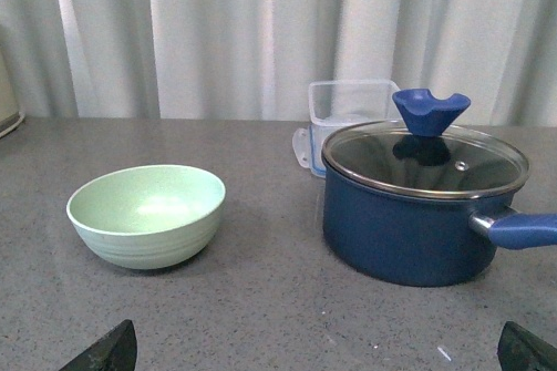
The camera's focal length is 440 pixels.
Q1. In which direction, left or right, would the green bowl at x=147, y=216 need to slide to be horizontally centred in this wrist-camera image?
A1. right

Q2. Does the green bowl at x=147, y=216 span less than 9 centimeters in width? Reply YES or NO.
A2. NO

